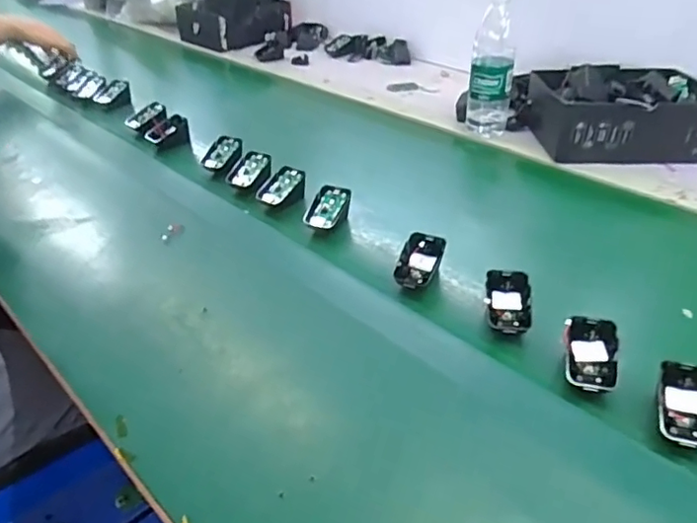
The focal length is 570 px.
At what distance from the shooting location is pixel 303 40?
1.451 m

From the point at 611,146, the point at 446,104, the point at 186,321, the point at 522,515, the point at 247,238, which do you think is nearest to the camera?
the point at 522,515

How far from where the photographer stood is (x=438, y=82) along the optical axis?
1.167m

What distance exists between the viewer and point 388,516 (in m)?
0.423

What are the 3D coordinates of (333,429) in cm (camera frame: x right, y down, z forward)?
(-1.3, 14.5, 48.6)

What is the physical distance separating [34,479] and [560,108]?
852mm

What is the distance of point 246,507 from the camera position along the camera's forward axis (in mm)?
429

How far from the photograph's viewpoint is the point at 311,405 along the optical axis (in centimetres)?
50.9

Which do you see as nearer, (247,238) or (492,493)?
(492,493)

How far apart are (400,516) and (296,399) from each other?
14.2 centimetres

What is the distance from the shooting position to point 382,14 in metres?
1.375

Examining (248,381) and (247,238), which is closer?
(248,381)

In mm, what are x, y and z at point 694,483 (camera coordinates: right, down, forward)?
(260, 167, 425)

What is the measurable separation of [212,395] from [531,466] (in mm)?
281

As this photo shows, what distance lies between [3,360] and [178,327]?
0.761 ft

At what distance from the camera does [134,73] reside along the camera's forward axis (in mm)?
1816

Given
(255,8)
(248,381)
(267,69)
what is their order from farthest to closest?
(255,8) → (267,69) → (248,381)

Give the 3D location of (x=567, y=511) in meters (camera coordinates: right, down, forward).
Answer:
(0.158, 0.181, 0.410)

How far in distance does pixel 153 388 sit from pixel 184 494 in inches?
4.80

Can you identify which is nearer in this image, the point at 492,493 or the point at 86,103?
the point at 492,493

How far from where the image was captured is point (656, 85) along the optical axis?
0.874 m

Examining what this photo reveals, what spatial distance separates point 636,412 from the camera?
0.491 m

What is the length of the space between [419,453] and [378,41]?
1.135 metres
